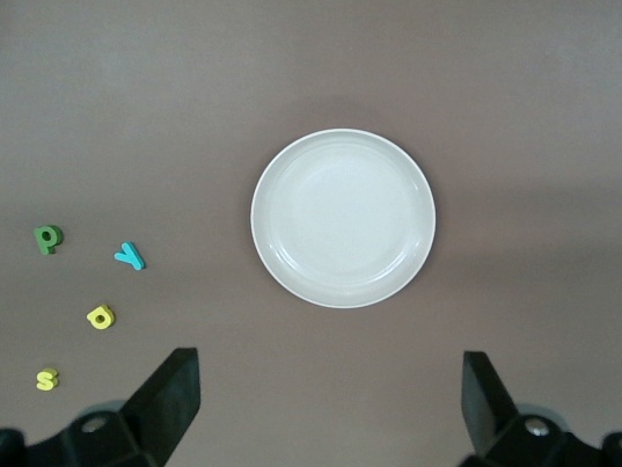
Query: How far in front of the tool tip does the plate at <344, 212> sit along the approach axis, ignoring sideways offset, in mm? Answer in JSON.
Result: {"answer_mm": 339}
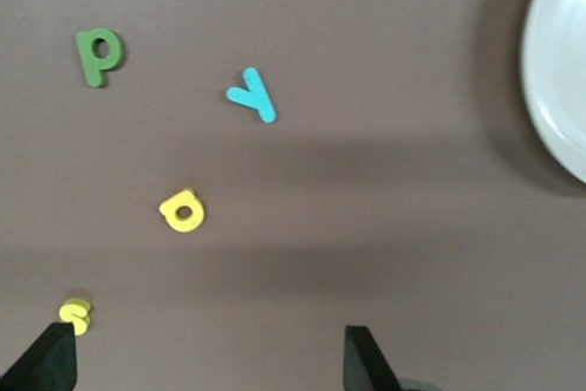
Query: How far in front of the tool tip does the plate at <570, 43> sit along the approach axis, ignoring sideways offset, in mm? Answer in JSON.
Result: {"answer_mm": 121}
